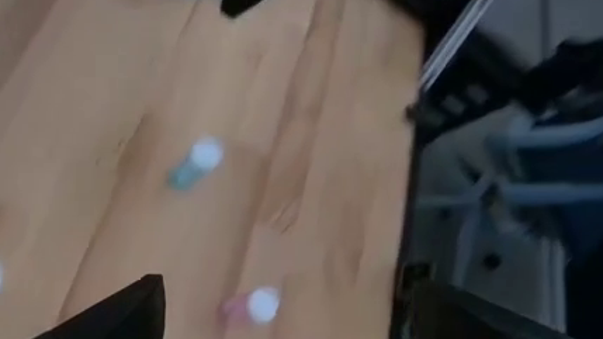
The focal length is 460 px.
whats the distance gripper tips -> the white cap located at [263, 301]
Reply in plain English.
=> Distance from the fingertips to the white cap located at [263, 301]: 26.3 cm.
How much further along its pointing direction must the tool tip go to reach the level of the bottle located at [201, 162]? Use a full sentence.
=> The forward distance from the fingertips along the gripper's axis to the bottle located at [201, 162] is 27.0 cm.
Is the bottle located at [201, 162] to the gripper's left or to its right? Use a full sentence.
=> For alignment with the bottle located at [201, 162], the direction of travel is left.
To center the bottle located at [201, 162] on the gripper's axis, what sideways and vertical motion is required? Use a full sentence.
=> The sideways and vertical offset from the gripper's axis to the bottle located at [201, 162] is 5.5 cm left and 2.6 cm down.
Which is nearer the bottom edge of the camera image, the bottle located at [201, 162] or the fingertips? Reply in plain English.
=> The fingertips are closer to the bottom edge than the bottle located at [201, 162].
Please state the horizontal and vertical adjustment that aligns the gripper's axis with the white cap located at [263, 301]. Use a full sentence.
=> The alignment correction needed for the white cap located at [263, 301] in the gripper frame is 0.5 cm left and 13.0 cm down.
